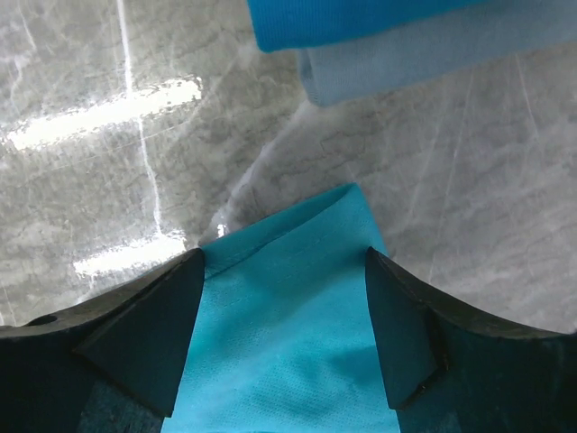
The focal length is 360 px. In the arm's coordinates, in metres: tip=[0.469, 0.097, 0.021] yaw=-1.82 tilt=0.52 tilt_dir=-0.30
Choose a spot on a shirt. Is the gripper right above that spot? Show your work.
Shirt: at (288, 298)
Where the gripper would land: (282, 258)
Error right in the picture ≈ 0.003 m
Error up in the picture ≈ -0.018 m
Picture right, in the arm's axes = (cos(yaw), sin(yaw)) = (cos(-1.82), sin(-1.82)) = (-0.247, -0.969)
Picture up, in the arm's axes = (-sin(yaw), cos(yaw)) = (0.969, -0.247)
Move = error right × picture right + error up × picture up = 0.003 × (-0.247, -0.969) + (-0.018) × (0.969, -0.247) = (-0.018, 0.002) m
Target = tip + move = (0.469, 0.097) + (-0.018, 0.002) = (0.451, 0.099) m
Length of the move = √((-0.018)² + 0.002²) = 0.018 m
Lined up (within 0.02 m)? 0.018 < 0.02, so yes
